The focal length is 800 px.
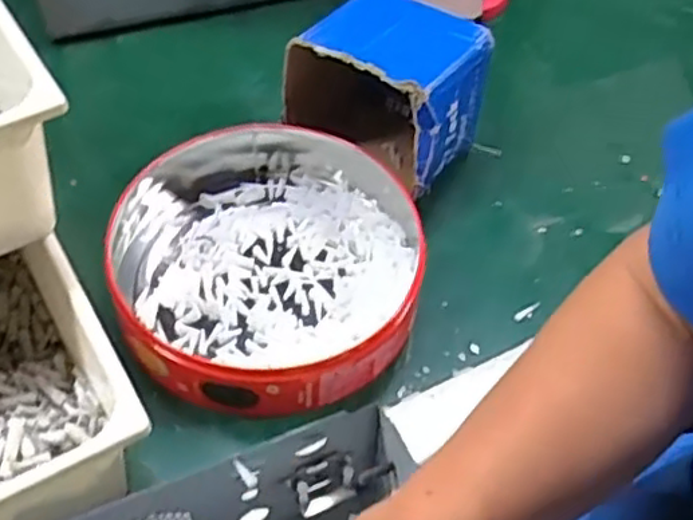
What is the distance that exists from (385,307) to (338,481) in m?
0.162

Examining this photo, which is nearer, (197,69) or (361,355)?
(361,355)

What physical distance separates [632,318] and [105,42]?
0.669 metres

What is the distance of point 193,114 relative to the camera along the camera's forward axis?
77.7 cm

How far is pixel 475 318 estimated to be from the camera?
0.641m

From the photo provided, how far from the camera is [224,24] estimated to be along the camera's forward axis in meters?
0.877

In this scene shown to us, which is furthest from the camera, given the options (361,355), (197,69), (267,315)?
(197,69)

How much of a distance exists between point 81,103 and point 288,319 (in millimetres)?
323

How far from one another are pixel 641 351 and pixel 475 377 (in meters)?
0.285

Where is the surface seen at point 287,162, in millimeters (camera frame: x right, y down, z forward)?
(-55, -90, 736)

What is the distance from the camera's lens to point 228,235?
26.74 inches

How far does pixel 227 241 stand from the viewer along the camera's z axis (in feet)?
2.211

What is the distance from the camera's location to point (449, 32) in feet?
2.203

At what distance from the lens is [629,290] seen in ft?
1.116

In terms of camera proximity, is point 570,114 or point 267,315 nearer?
point 267,315

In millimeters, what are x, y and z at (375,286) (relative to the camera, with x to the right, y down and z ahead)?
(24, 21, 644)

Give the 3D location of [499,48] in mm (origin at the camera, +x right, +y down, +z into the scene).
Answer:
(160, -221, 843)

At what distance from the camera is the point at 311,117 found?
2.332 ft

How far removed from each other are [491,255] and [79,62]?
0.461 meters

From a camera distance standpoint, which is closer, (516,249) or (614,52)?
(516,249)

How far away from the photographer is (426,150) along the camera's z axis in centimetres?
64.9

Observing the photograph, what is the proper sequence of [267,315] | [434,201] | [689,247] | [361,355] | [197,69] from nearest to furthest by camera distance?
1. [689,247]
2. [361,355]
3. [267,315]
4. [434,201]
5. [197,69]

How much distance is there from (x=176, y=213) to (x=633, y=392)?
0.452 m
